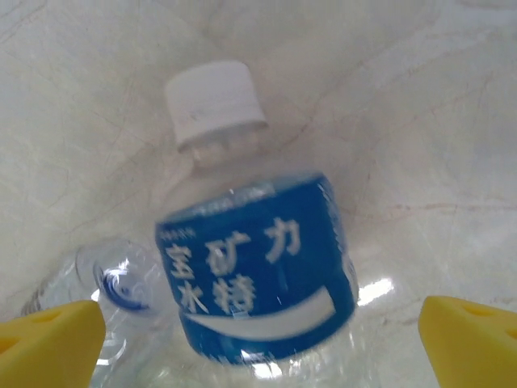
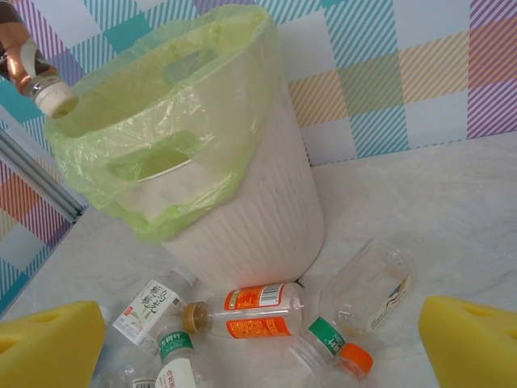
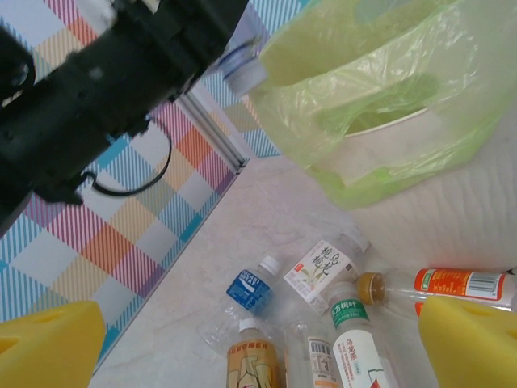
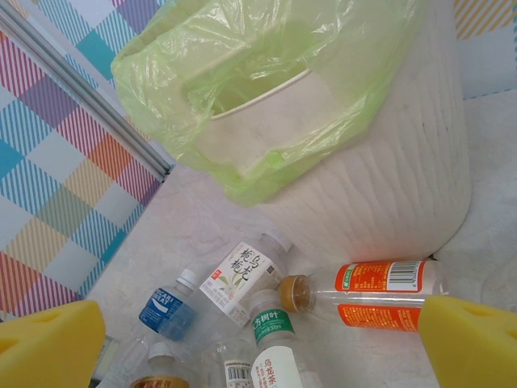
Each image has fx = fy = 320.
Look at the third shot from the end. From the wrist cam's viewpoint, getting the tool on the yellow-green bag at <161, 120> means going up.
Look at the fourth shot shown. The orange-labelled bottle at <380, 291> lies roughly 8.1 inches from the fingertips.
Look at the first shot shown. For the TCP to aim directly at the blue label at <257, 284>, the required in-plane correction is 0.0 inches left and 0.3 inches up.
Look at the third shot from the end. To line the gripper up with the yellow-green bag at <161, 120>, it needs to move 2.9 inches left.
